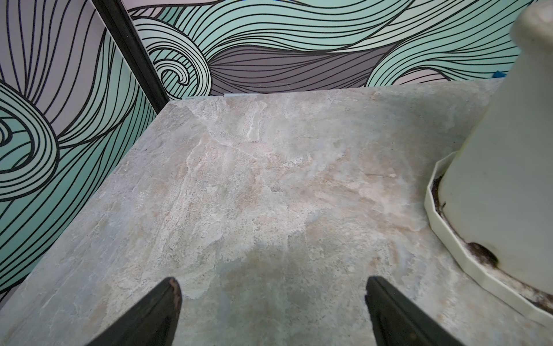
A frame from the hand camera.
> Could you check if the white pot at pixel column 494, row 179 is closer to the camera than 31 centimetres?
yes
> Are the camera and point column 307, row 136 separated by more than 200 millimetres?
yes
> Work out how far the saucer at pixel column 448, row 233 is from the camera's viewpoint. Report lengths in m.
Its depth is about 0.164 metres.
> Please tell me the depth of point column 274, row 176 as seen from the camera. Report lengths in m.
That's 0.246 metres.
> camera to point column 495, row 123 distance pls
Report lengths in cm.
Maybe 13.8 centimetres.
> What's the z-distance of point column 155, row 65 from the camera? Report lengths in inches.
Point column 155, row 65 sits about 15.4 inches away.
